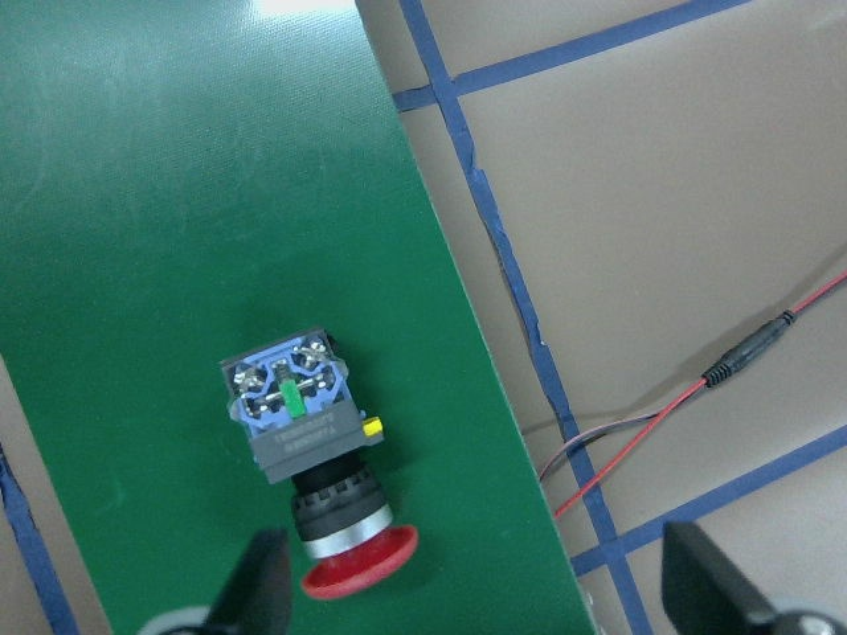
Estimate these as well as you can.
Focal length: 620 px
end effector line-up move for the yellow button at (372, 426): 2.9 cm to the left / 2.0 cm up
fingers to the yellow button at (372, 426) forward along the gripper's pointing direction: 3.5 cm
